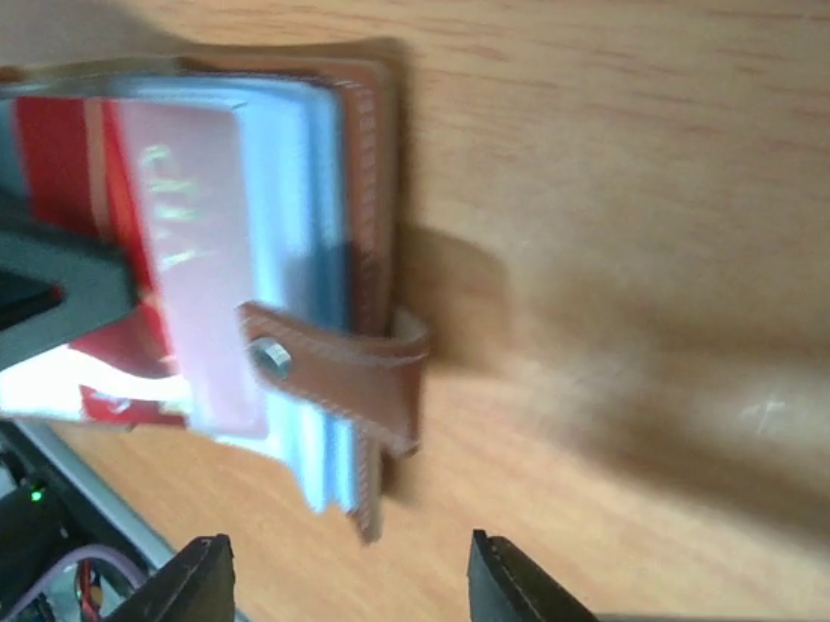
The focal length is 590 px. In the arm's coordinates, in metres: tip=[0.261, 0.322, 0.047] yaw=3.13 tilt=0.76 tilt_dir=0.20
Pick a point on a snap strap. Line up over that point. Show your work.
Snap strap: pixel (336, 369)
Where the gripper would land: (478, 450)
Gap right in the image ~ -0.018 m
Gap up in the image ~ 0.022 m
Image right, in the arm's axes = (cos(yaw), sin(yaw)) = (cos(3.13), sin(3.13)) = (-1.000, 0.012)
Image up, in the arm's axes = (-sin(yaw), cos(yaw)) = (-0.012, -1.000)
Move = gap right * image right + gap up * image up = -0.018 * (-1.000, 0.012) + 0.022 * (-0.012, -1.000) = (0.018, -0.022) m
Goal = tip + move = (0.261, 0.322) + (0.018, -0.022) = (0.279, 0.300) m
Distance to move = sqrt(0.018**2 + (-0.022)**2) = 0.028 m
Lined up before the move (within 0.02 m)? 0.028 >= 0.02, so no
